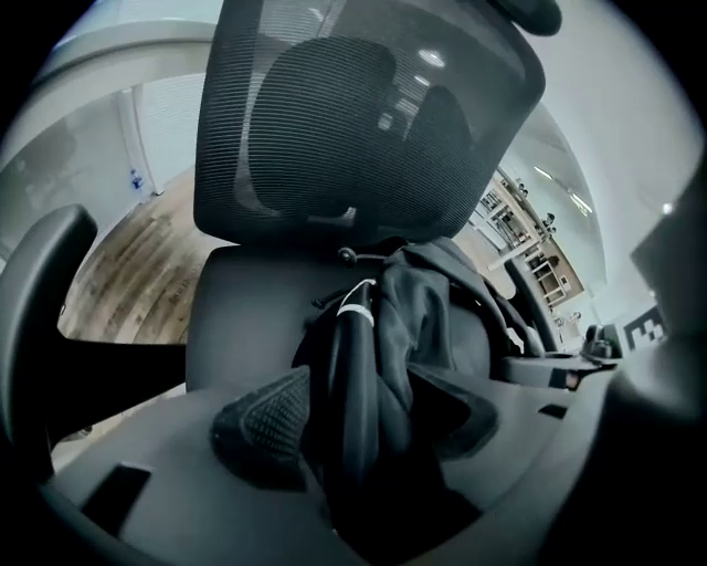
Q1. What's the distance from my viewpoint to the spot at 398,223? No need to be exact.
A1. roughly 29 centimetres

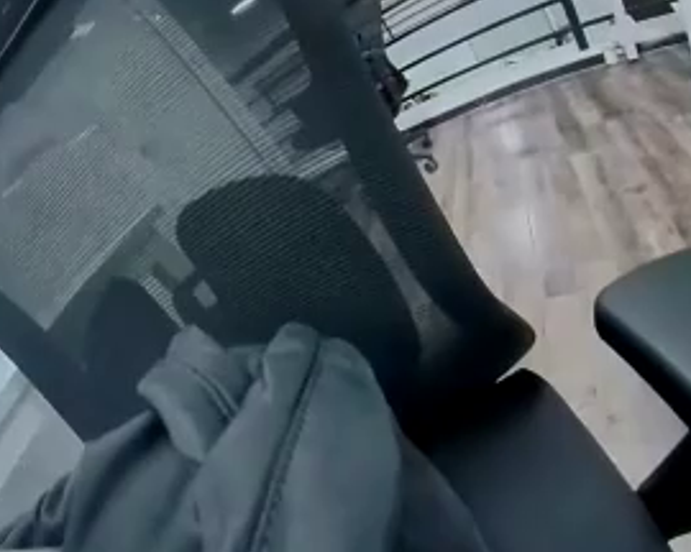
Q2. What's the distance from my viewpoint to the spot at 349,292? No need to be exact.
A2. roughly 32 centimetres

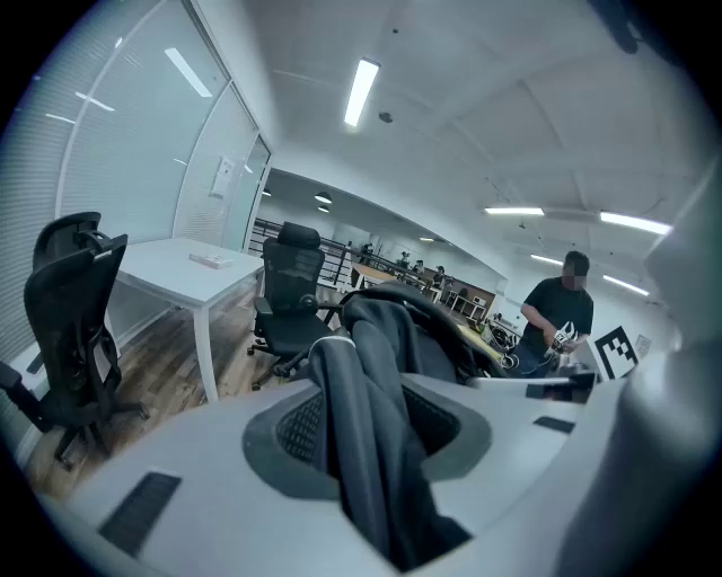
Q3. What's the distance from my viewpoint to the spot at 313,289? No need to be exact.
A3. roughly 140 centimetres

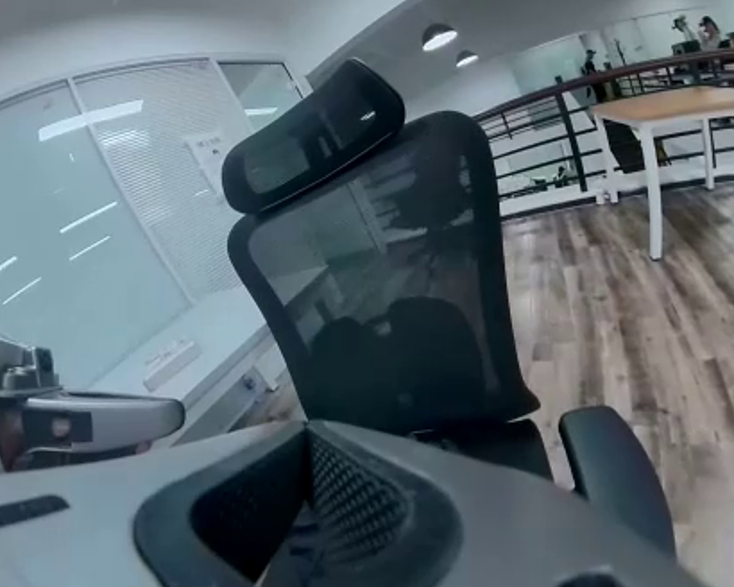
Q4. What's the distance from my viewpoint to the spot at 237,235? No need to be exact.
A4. roughly 48 centimetres

